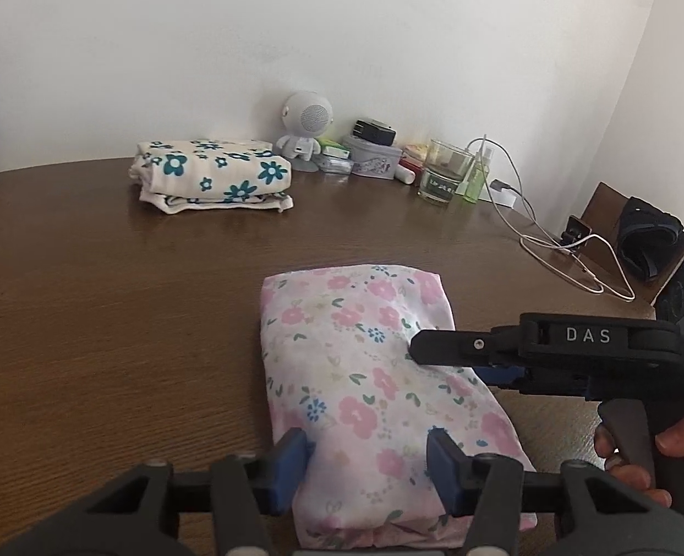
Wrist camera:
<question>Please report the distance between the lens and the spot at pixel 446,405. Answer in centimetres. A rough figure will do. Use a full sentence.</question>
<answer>In this image, the depth of the spot at pixel 446,405 is roughly 18 cm.</answer>
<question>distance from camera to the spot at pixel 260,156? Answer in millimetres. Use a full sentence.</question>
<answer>Measured from the camera, the spot at pixel 260,156 is 466 mm away.</answer>
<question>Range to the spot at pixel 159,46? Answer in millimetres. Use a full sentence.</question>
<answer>The distance between the lens and the spot at pixel 159,46 is 487 mm.</answer>
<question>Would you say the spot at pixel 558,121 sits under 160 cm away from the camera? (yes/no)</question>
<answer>Yes.</answer>
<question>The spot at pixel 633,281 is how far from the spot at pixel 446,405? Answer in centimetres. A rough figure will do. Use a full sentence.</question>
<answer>The estimated distance from the spot at pixel 633,281 to the spot at pixel 446,405 is 120 cm.</answer>
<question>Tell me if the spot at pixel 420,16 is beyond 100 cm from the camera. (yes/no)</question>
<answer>No.</answer>
